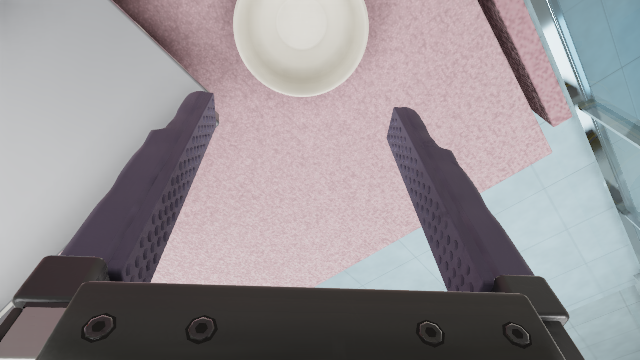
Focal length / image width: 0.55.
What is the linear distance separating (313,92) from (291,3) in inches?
2.78

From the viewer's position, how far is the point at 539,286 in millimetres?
81

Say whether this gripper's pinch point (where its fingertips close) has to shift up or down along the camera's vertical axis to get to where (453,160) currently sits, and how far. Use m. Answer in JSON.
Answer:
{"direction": "down", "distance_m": 0.023}

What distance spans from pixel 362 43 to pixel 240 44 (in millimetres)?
92

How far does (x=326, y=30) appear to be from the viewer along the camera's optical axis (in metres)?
0.294

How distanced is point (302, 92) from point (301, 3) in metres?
0.069

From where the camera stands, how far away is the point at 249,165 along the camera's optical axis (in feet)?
1.231

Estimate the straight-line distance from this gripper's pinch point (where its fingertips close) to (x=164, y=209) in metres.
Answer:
0.083

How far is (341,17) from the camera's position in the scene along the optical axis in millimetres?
284

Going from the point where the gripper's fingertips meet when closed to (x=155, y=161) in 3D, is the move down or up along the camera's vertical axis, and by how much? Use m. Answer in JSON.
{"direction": "down", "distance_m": 0.024}

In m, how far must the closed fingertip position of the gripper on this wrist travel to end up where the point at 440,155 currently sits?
0.066

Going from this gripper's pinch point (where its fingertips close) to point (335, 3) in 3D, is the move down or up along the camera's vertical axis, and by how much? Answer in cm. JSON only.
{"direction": "up", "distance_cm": 10.8}

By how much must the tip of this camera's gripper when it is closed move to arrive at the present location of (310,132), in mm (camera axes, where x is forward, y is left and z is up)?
(190, 2, 18)

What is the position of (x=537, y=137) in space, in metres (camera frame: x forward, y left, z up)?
(0.371, -0.226, 0.044)

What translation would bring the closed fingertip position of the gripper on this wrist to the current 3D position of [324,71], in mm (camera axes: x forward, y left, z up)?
(136, -11, 62)

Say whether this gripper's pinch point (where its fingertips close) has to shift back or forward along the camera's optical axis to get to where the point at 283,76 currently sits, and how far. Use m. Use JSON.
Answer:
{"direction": "forward", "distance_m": 0.134}

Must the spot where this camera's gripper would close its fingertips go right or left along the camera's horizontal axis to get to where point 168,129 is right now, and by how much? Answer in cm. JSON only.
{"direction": "left", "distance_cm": 4.6}

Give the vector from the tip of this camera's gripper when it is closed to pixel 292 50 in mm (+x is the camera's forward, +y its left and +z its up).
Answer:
(136, 16, 80)

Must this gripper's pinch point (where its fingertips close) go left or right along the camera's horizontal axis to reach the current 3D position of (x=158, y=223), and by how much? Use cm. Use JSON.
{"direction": "left", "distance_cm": 3.7}

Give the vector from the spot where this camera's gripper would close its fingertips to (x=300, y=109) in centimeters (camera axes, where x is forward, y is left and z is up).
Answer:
(17.6, 1.1, 3.8)
